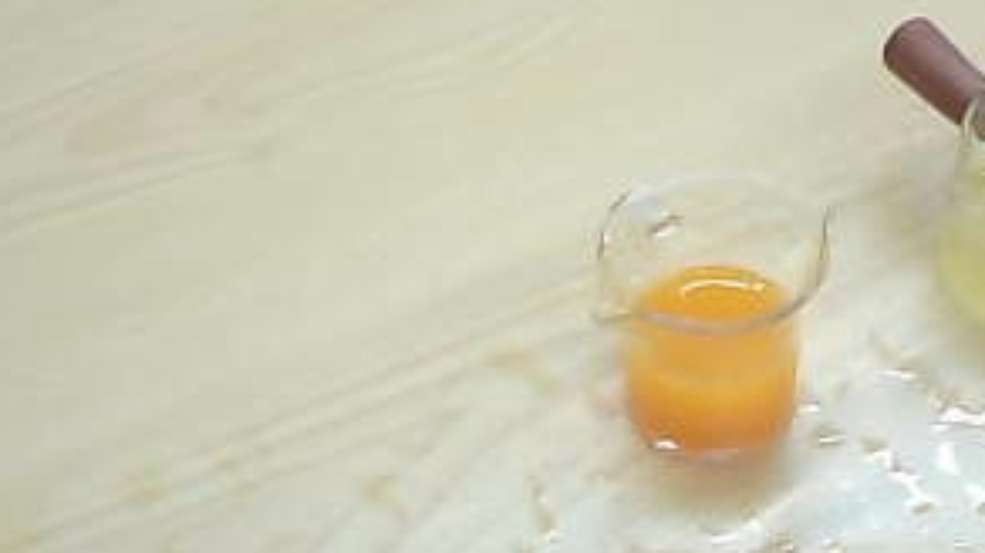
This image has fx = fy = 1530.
The measuring cup at pixel (706, 261) lies at roughly 439 mm from the camera.
For the measuring cup at pixel (706, 261), the width is 58 mm.
